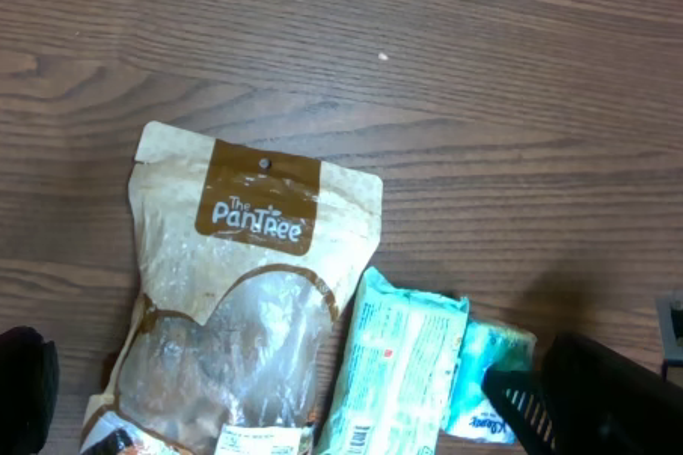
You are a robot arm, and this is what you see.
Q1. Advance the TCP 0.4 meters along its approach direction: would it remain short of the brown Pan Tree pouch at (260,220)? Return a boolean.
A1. false

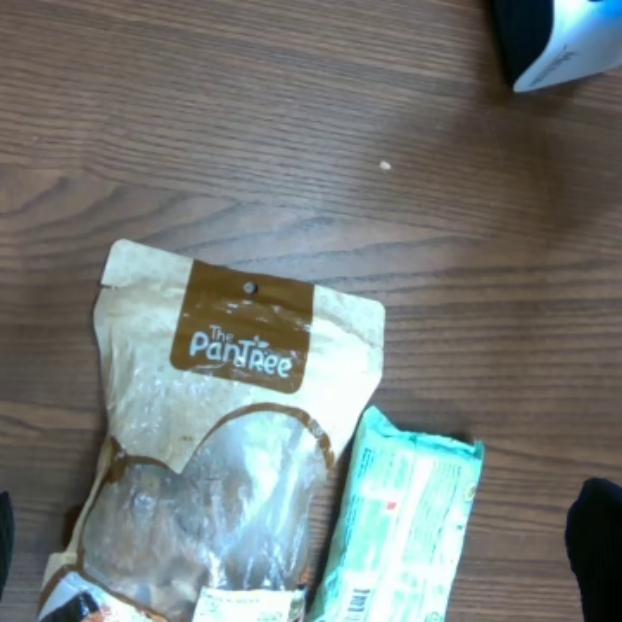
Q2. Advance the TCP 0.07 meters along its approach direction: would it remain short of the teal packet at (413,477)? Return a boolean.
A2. true

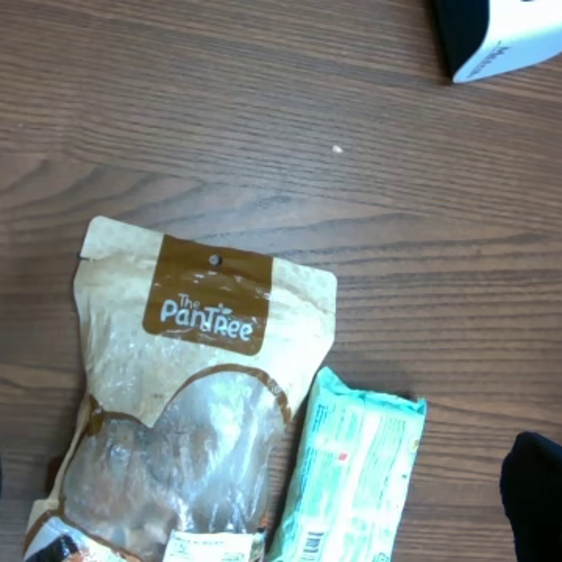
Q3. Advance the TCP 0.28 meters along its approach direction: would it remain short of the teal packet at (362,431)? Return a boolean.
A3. false

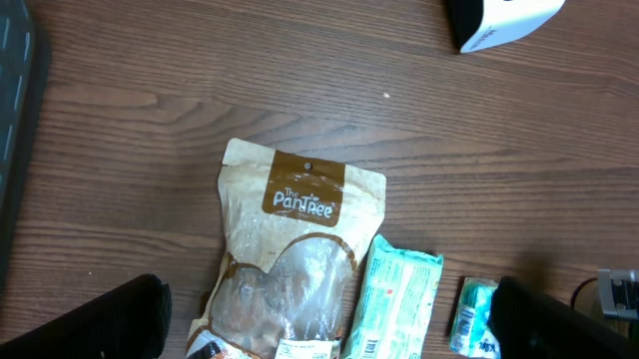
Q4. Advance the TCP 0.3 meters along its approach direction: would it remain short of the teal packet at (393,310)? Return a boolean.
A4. false

